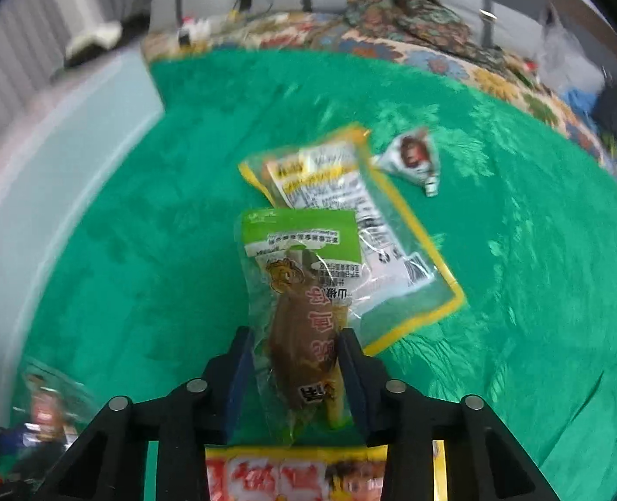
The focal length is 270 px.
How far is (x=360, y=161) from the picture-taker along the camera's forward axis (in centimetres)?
17.3

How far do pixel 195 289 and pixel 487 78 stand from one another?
0.803m

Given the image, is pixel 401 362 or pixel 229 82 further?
pixel 229 82

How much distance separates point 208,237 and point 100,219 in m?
0.131

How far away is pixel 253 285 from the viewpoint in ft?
0.493

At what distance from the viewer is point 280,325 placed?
123 millimetres

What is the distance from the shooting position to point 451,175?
20.9 centimetres

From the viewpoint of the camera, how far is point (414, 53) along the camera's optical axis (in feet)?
1.694

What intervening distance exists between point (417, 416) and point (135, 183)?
28.4 cm

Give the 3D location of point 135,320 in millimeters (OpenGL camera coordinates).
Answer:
(-122, -49, -158)

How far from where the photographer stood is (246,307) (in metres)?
0.162

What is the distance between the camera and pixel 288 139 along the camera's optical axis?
234 mm

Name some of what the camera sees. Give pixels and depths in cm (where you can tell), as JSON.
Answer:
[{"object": "small silver triangular packet", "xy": [412, 156], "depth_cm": 18.6}, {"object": "yellow-edged clear packet", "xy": [384, 238]}, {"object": "green-topped packet", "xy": [296, 247], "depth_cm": 14.8}]

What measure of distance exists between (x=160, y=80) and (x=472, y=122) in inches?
18.94

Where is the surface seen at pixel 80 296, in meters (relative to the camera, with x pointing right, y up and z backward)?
(-0.194, -0.037, -0.167)

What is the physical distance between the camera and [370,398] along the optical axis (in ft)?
0.235

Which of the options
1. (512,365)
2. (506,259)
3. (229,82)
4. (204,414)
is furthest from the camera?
(229,82)

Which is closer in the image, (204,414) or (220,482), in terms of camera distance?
(204,414)
